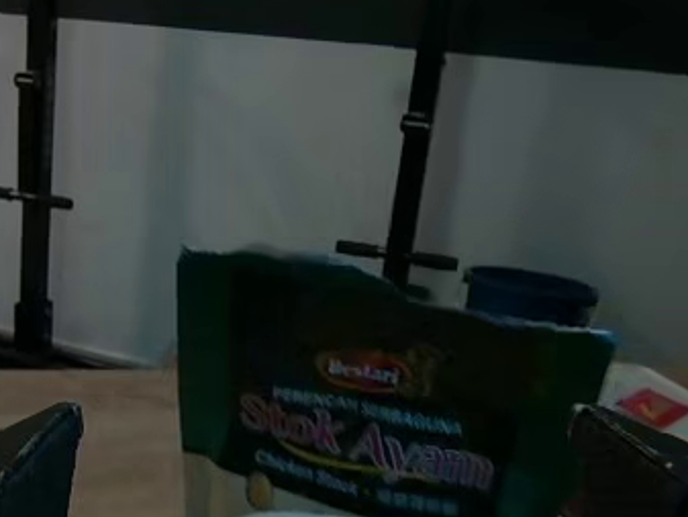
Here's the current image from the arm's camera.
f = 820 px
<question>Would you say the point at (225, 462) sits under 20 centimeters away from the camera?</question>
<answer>no</answer>
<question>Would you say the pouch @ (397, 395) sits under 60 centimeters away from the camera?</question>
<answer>yes</answer>
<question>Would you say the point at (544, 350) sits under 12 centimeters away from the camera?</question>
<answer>no</answer>
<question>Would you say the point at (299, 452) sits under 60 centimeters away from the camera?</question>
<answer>yes</answer>
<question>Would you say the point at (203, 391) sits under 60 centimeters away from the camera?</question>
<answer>yes</answer>
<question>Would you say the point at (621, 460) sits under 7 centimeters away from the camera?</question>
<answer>no</answer>
